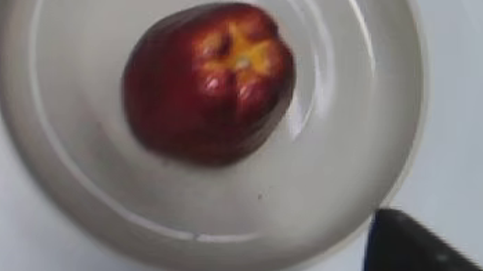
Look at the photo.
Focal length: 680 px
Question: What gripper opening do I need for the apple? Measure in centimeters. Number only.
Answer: 7.6

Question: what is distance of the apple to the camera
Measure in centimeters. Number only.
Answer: 26.8

